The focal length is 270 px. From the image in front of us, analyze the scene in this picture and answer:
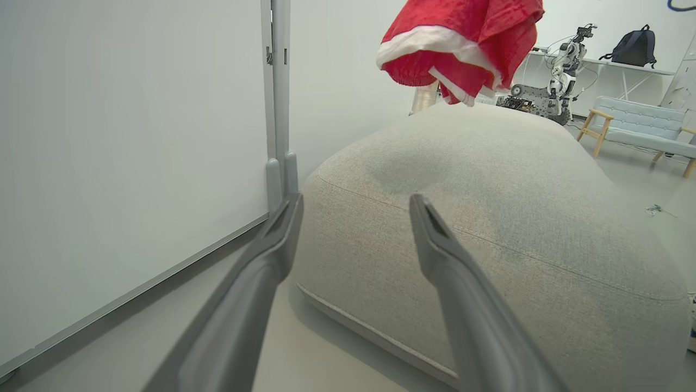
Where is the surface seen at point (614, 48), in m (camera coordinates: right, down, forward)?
(2.765, -1.443, 2.589)

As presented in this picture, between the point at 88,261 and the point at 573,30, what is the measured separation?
13.800 ft

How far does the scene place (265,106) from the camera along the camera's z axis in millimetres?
624

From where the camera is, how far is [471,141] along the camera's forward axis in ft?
1.781

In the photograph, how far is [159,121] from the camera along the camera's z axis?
43.9 centimetres

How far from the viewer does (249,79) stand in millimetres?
564

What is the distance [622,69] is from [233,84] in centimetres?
372.7

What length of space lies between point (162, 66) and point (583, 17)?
3.994 meters

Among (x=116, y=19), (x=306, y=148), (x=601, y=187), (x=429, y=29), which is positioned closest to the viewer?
(x=429, y=29)

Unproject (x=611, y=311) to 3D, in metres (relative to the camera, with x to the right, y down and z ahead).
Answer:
(0.289, 0.136, 0.275)

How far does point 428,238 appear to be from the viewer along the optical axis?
8.6 cm

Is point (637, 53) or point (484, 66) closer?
point (484, 66)

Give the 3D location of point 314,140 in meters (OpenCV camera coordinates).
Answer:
(-0.104, -0.148, 0.832)

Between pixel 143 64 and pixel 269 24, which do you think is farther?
pixel 269 24

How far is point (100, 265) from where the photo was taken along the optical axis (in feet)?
1.397

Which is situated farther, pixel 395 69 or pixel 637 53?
pixel 637 53

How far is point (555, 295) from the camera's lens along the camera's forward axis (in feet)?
0.960

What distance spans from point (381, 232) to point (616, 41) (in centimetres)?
386.7

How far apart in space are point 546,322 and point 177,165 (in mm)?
612

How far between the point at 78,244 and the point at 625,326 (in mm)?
730

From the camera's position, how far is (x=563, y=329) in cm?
29.0

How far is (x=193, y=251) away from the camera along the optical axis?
1.899 ft

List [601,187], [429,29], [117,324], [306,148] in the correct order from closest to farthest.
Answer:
[429,29] < [601,187] < [117,324] < [306,148]
